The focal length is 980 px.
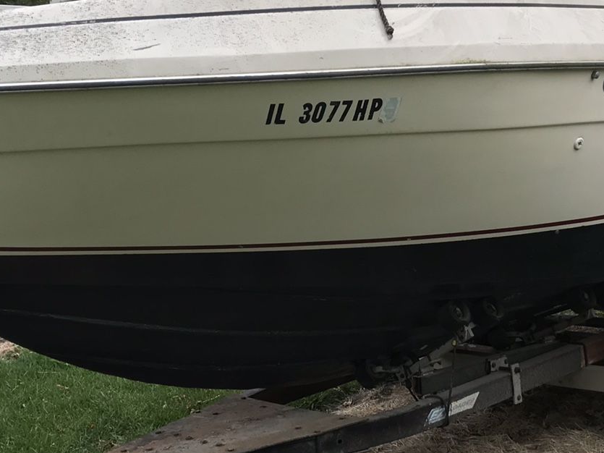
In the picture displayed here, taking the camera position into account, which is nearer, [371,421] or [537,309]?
[371,421]

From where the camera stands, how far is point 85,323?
10.4 feet

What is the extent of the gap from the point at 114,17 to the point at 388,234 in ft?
3.62

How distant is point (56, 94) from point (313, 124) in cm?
73

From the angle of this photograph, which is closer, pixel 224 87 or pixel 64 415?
pixel 224 87

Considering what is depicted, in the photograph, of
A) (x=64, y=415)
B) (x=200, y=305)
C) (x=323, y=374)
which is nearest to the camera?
(x=200, y=305)

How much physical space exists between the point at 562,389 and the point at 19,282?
3.20m

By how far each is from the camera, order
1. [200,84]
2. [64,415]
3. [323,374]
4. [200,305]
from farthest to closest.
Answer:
[64,415] > [323,374] > [200,305] > [200,84]

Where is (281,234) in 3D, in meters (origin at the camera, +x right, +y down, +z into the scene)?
(-0.06, 0.02, 3.05)

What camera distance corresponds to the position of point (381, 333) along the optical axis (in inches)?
138

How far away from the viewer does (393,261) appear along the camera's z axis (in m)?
3.23

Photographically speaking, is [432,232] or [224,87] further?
[432,232]

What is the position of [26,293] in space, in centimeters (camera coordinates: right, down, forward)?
(-85, 20, 306)

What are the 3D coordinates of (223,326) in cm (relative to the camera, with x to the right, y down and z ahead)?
(-26, 33, 325)

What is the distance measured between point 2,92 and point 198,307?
95 cm

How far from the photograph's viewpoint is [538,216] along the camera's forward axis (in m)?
3.42

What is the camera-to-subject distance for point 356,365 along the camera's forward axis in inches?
148

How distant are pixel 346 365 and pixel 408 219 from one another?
953 millimetres

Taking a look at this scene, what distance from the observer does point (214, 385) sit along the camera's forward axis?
356 centimetres

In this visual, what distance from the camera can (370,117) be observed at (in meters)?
2.93

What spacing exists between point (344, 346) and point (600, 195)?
1104 millimetres

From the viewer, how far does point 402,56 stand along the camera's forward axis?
9.56 ft

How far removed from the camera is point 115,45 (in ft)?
8.71
